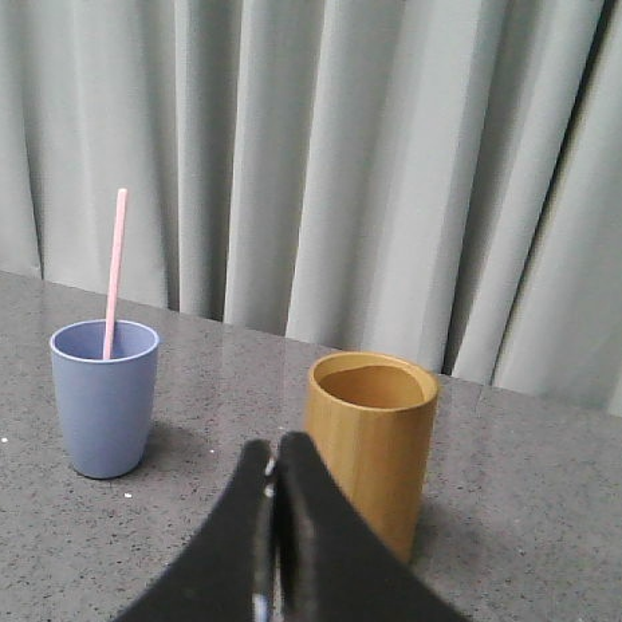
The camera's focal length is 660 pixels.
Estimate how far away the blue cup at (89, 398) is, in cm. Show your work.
Physical size ≈ 6.7 cm
Endpoints: (56, 398), (152, 398)
Apparent size = 152 - 56 = 96 px
Depth = focal length × physical size / apparent size = 660 × 6.7 / 96 = 46.1 cm
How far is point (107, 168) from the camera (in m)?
0.813
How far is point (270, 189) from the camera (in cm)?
77.7
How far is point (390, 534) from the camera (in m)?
0.406
